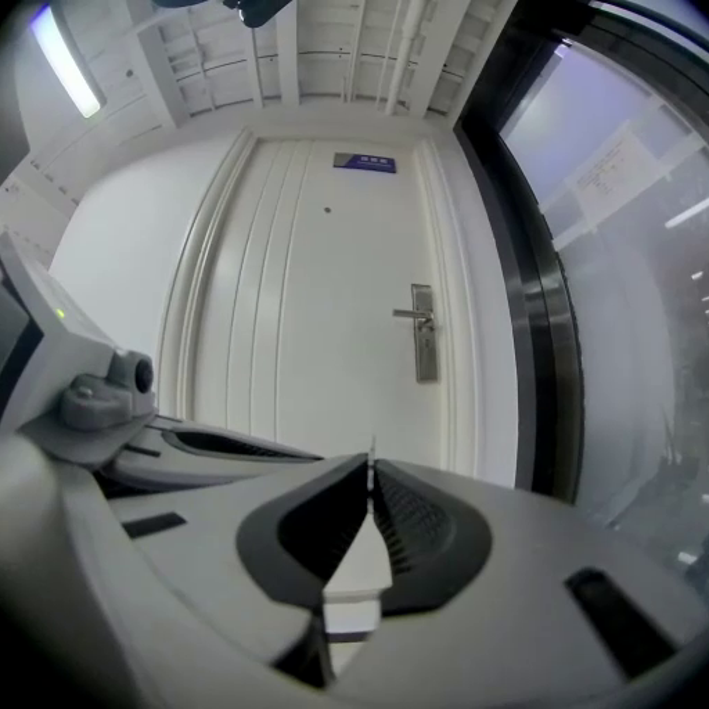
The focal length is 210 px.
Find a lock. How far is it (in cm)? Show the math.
Location: (423, 335)
Edge pixels: (411, 286), (420, 382)
Apparent size = √((420 − 411)² + (382 − 286)²) = 96 px
Real size ≈ 32.1 cm
Depth = focal length × real size ÷ apparent size = 210 × 32.1 ÷ 96 = 70.2 cm
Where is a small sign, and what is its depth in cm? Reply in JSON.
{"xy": [363, 164], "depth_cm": 75.0}
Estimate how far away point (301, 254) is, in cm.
64.6
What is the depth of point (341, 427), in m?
0.585
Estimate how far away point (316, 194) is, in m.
0.691
